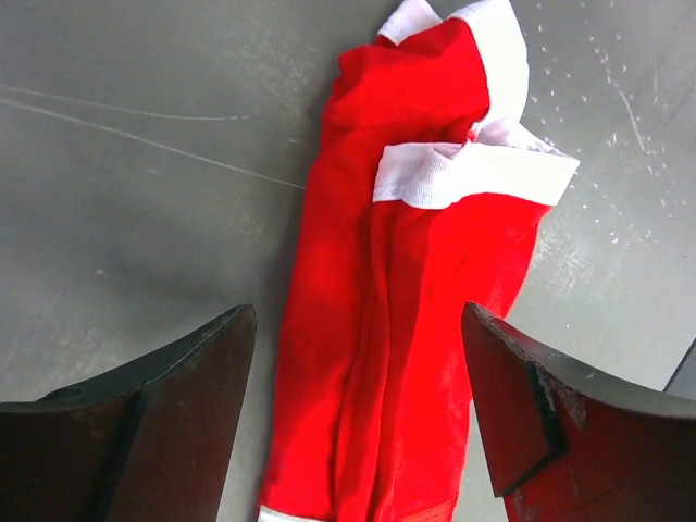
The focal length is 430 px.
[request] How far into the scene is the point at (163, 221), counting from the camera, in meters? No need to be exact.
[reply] 0.14m
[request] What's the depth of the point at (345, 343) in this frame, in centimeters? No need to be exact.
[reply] 16cm
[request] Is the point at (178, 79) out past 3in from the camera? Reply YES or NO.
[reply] YES
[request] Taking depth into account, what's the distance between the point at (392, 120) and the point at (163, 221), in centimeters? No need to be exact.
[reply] 8cm
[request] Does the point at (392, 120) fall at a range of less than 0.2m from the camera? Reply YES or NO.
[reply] YES
